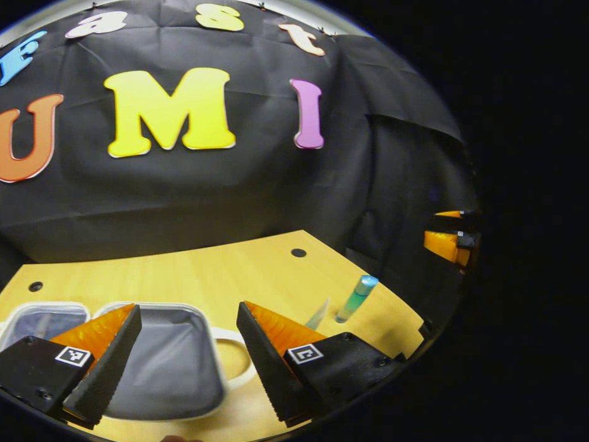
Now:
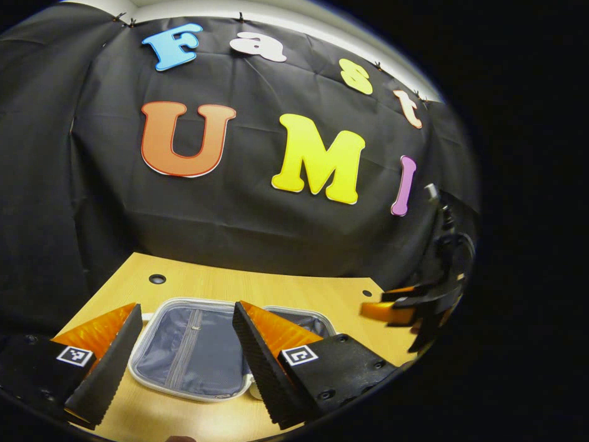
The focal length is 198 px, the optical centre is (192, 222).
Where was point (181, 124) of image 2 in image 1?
[17, 128]
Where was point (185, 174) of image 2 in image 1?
[27, 175]
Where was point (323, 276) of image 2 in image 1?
[228, 242]
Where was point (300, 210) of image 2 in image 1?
[155, 174]
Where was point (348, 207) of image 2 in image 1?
[225, 152]
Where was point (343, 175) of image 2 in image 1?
[204, 116]
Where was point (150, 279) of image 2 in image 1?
[30, 288]
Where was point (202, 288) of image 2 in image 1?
[73, 289]
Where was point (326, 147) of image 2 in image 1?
[170, 93]
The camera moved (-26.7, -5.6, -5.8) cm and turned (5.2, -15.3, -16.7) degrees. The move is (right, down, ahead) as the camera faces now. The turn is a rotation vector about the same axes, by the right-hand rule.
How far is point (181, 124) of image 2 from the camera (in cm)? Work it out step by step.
Match in image 1: (17, 128)
Lens distortion: too large to triangulate
Depth ≈ 54.9 cm
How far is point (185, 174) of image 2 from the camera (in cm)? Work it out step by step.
Match in image 1: (27, 175)
Lens distortion: too large to triangulate
Depth ≈ 58.9 cm
